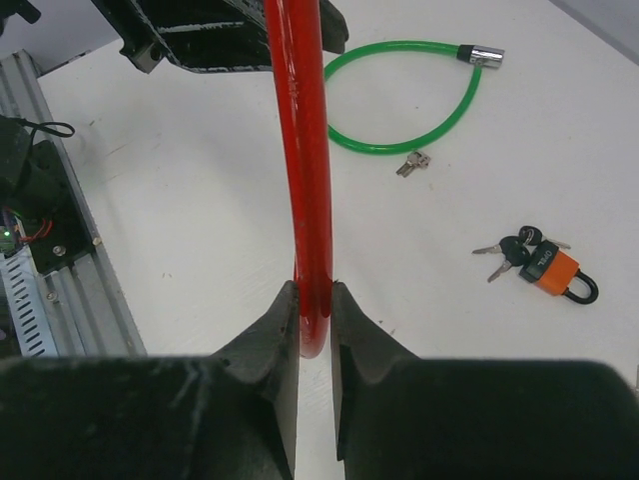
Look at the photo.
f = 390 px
The longest side of the orange padlock is approximately 76 mm.
Of the two, the small silver key at pixel (417, 160) and the orange padlock, the farther is the small silver key.
The physical width of the orange padlock comes out to 41 mm.
The Euclidean distance from the small silver key at pixel (417, 160) to the orange padlock at pixel (551, 269) measures 191 mm.
